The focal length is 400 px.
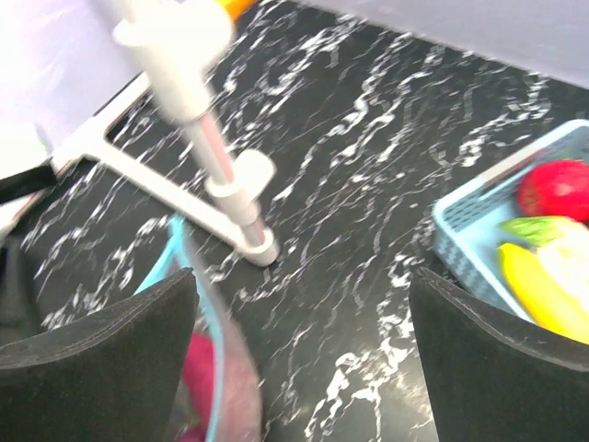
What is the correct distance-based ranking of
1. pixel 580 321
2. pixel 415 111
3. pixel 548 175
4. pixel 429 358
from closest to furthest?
pixel 429 358 < pixel 580 321 < pixel 548 175 < pixel 415 111

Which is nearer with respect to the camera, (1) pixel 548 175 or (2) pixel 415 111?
(1) pixel 548 175

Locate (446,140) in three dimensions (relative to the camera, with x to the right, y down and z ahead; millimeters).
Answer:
(208, -110, 538)

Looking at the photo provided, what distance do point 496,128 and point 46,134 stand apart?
0.701 metres

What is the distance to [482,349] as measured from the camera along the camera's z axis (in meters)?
0.086

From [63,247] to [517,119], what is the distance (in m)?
0.652

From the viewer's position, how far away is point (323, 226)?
19.91 inches

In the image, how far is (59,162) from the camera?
0.606 meters

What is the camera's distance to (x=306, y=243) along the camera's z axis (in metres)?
0.498

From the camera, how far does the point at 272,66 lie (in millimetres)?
666

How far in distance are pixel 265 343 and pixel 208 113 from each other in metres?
0.275

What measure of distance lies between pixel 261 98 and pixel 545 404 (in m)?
0.619

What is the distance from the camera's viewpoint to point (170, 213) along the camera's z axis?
21.91 inches

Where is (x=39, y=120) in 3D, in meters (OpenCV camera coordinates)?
(-0.410, -0.162, 0.651)

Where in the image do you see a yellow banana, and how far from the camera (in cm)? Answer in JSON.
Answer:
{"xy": [537, 290], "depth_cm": 33.1}

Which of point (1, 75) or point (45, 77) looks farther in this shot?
point (45, 77)

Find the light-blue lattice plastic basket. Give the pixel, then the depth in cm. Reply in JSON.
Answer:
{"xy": [468, 212], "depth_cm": 44.0}

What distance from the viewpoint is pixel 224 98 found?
649 mm

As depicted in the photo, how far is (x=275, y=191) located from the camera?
54.4cm
